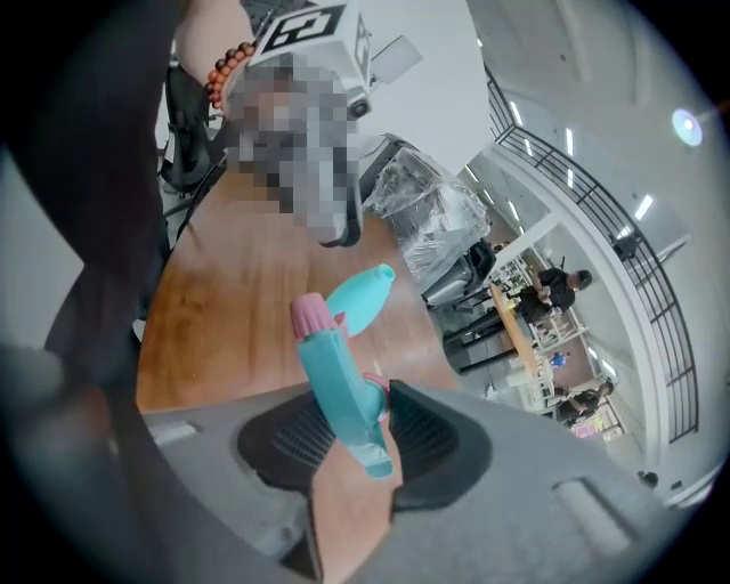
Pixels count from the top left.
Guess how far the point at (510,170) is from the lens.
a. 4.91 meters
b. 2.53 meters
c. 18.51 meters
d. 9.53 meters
b
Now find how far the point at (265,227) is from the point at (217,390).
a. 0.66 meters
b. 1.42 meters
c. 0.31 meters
c
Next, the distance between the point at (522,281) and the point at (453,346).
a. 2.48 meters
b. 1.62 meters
a
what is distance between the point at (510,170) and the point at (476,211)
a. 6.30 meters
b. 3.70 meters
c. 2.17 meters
b
